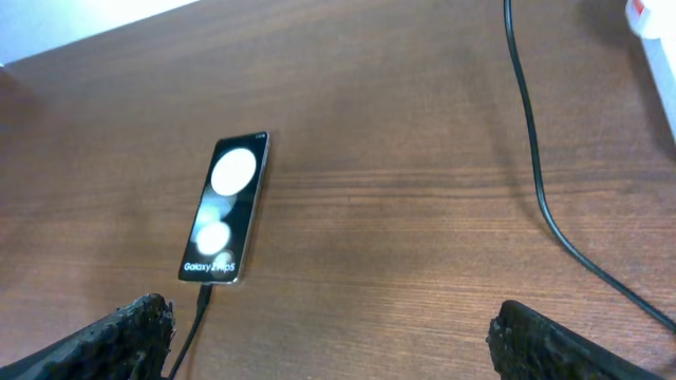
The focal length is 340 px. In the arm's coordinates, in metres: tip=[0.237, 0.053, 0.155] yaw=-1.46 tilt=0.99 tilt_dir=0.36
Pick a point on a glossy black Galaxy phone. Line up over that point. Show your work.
Glossy black Galaxy phone: pixel (227, 212)
Going straight down, the gripper lands at: (421, 355)
Gap right in the image ≈ -0.176 m
Gap up in the image ≈ 0.131 m
Image right, in the arm's axes = (cos(yaw), sin(yaw)) = (cos(-1.46), sin(-1.46)) = (0.111, -0.994)
Image up, in the arm's axes = (-sin(yaw), cos(yaw)) = (0.994, 0.111)
Move = gap right * image right + gap up * image up = -0.176 * (0.111, -0.994) + 0.131 * (0.994, 0.111) = (0.111, 0.189) m
Goal = tip + move = (0.237, 0.053) + (0.111, 0.189) = (0.348, 0.242) m
Distance to move = sqrt(0.111^2 + 0.189^2) = 0.219 m
Lined up already (within 0.02 m)? 0.219 >= 0.02, so no
